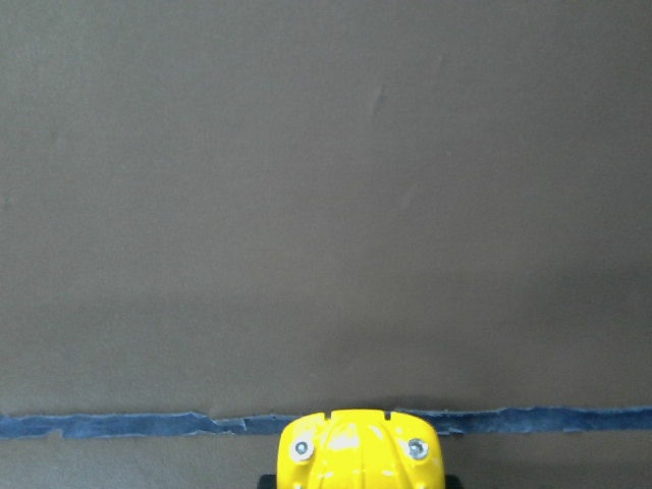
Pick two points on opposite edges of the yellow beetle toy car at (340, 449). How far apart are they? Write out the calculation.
True size ≈ 4.4 cm
Edge pixels: (278, 449), (439, 449)
Apparent size = 439 - 278 = 161 px
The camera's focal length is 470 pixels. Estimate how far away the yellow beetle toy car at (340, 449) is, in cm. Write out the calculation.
Depth = focal length · true size / apparent size = 470 · 4.4 / 161 = 12.8 cm
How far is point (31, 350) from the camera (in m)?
0.17
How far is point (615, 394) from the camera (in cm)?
16.2
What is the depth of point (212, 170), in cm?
15.2
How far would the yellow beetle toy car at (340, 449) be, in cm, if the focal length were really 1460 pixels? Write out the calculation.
Depth = focal length · true size / apparent size = 1460 · 4.4 / 161 = 39.9 cm
